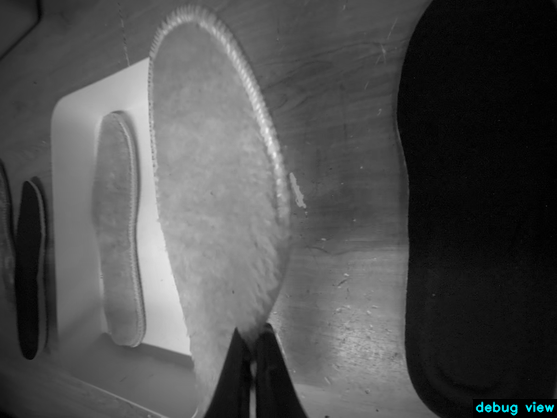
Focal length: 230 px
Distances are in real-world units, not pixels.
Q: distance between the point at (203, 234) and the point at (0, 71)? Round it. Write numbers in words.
Fifty-five centimetres.
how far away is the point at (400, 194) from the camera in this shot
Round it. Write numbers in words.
Sixteen centimetres.
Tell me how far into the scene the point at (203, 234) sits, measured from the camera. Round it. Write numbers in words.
Twelve centimetres.
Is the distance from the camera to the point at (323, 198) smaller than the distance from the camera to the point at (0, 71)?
Yes.
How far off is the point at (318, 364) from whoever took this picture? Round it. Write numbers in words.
Eighteen centimetres.
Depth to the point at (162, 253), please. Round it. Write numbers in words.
Twenty-three centimetres.
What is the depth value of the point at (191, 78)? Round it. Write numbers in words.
Ten centimetres.
